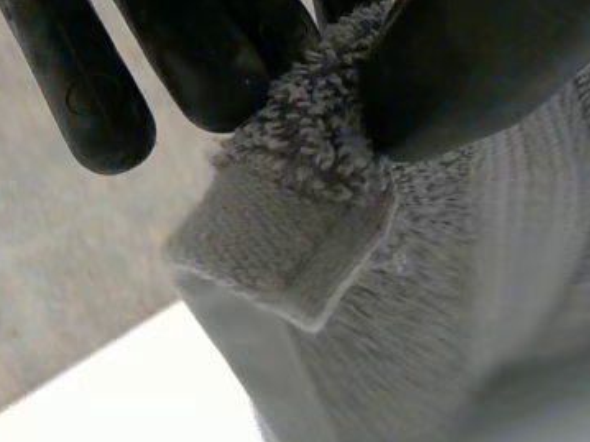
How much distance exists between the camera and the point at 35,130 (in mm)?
574

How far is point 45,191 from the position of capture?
0.59 m

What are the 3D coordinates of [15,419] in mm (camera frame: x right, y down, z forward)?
(-245, 173, 583)

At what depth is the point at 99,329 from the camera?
628mm

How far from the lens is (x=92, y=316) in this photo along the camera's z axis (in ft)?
2.05

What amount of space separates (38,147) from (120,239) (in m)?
0.11

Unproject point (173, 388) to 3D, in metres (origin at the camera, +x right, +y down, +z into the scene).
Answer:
(-0.097, 0.132, 0.528)

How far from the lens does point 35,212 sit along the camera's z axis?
1.935 ft

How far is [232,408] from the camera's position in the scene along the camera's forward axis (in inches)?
18.85

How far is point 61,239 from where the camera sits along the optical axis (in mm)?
602

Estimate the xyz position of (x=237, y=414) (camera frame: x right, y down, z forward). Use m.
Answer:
(-0.041, 0.136, 0.472)

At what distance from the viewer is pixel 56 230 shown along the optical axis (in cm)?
59.9

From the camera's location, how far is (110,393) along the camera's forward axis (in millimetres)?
557
